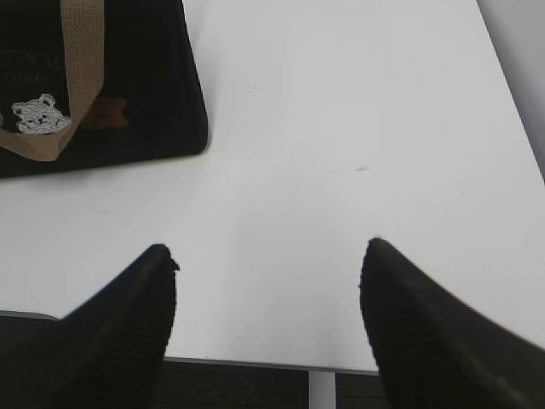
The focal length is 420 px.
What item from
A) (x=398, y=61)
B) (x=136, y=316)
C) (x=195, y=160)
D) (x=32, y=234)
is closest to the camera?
(x=136, y=316)

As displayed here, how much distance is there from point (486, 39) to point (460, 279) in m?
0.340

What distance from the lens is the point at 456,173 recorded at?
42.5cm

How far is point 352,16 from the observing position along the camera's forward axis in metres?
0.549

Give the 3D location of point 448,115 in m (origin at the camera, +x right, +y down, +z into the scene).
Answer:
(0.193, -0.082, 0.466)

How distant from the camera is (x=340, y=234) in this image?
381 mm

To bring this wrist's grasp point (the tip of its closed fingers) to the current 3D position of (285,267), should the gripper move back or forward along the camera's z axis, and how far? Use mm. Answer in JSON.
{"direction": "forward", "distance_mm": 240}

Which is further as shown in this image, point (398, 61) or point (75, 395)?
point (398, 61)

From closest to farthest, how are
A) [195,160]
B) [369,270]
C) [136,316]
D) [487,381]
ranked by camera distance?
[487,381] < [136,316] < [369,270] < [195,160]

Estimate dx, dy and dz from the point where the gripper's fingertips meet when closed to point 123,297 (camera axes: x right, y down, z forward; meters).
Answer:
(-0.030, -0.003, -0.033)

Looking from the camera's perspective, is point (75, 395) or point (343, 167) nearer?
point (75, 395)

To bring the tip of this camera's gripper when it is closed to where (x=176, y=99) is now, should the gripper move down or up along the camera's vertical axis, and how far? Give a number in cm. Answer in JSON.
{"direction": "up", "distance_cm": 10.3}

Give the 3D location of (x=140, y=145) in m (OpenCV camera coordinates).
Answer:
(-0.122, -0.040, 0.383)

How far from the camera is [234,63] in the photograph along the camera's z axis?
1.609 feet

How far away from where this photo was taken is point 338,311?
34.4cm

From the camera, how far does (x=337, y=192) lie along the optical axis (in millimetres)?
404

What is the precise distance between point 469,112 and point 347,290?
259mm

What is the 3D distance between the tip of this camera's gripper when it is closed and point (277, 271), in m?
0.242

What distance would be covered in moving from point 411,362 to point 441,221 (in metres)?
0.333

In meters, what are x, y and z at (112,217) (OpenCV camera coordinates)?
(-0.145, 0.026, 0.377)

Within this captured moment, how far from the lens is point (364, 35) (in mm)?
530

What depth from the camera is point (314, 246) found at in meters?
0.373

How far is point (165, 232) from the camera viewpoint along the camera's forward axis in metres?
0.372

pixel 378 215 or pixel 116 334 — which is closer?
pixel 116 334

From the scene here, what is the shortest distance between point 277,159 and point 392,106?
0.152 meters

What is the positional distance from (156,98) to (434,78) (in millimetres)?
327
